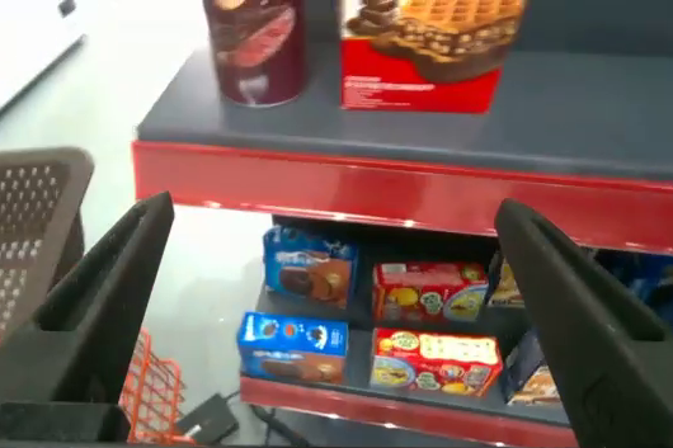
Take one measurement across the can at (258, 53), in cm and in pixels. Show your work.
Physical size ≈ 5.8 cm
Edges: (213, 53), (305, 53)
Size in pixels = 305 - 213 = 92 px
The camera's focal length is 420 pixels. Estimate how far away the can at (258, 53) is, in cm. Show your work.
Depth = focal length × physical size / size in pixels = 420 × 5.8 / 92 = 26.5 cm
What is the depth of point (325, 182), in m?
0.257
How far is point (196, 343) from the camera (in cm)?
118.1
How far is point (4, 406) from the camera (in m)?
0.064
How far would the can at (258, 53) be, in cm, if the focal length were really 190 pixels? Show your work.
Depth = focal length × physical size / size in pixels = 190 × 5.8 / 92 = 12.0 cm
